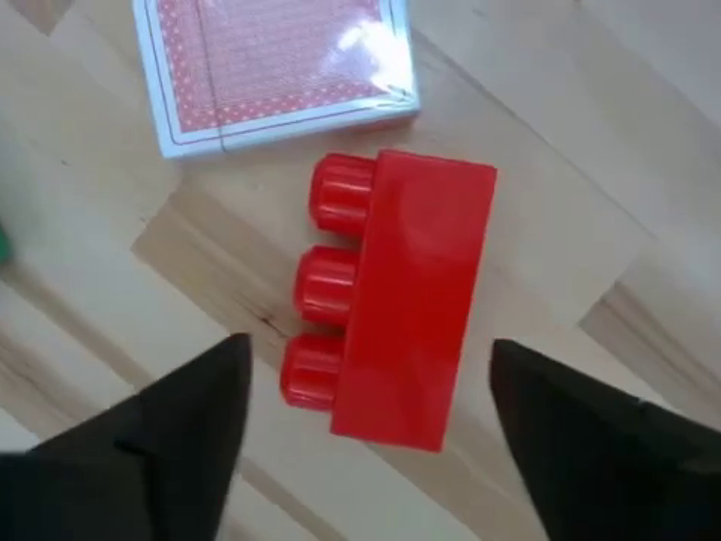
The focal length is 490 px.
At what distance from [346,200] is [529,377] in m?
0.088

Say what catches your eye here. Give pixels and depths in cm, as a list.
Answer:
- red brick [394,301]: 15.8 cm
- pink-backed card [274,68]: 16.2 cm

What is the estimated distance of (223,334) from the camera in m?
0.189

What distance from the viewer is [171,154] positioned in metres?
0.163

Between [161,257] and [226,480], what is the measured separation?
11.9cm

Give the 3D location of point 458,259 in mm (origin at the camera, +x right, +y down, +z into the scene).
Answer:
(31, -4, 156)

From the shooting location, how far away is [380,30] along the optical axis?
16.1 cm

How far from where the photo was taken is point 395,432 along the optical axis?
6.40 inches

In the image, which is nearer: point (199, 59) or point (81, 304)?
point (199, 59)

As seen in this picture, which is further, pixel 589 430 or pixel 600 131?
pixel 600 131

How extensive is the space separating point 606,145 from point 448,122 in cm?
5.9

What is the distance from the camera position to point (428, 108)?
0.183m

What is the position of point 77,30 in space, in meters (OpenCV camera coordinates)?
(-0.107, -0.090, 0.176)

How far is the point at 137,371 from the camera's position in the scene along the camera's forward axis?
0.622 ft

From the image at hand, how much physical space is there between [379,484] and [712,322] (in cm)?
14.2

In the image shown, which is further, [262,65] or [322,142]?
[322,142]

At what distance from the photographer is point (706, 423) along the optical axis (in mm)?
197

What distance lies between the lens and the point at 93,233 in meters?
0.184
